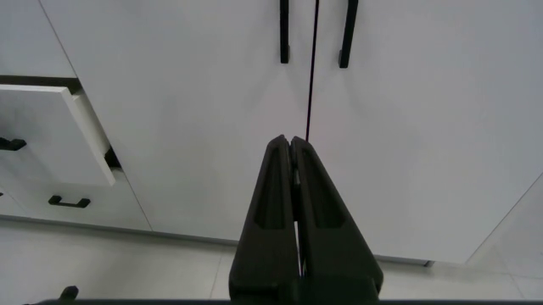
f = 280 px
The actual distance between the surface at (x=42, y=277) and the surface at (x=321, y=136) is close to thirty-three inches.
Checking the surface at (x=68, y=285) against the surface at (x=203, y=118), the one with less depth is the surface at (x=203, y=118).
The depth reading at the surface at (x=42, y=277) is twenty-nine inches.
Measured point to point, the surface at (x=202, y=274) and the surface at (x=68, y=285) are fourteen inches apart.
